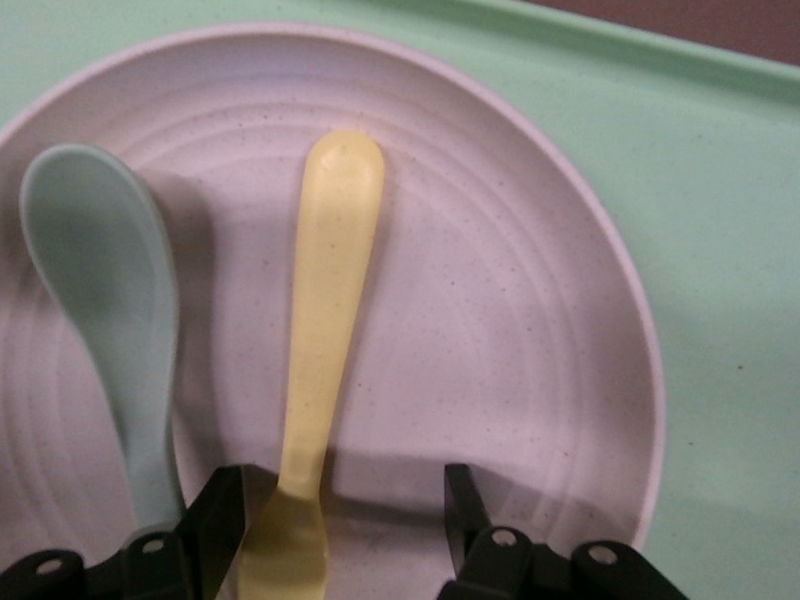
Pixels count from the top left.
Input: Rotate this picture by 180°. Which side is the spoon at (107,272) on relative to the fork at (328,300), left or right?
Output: Right
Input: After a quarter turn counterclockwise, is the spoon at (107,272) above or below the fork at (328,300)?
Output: Below
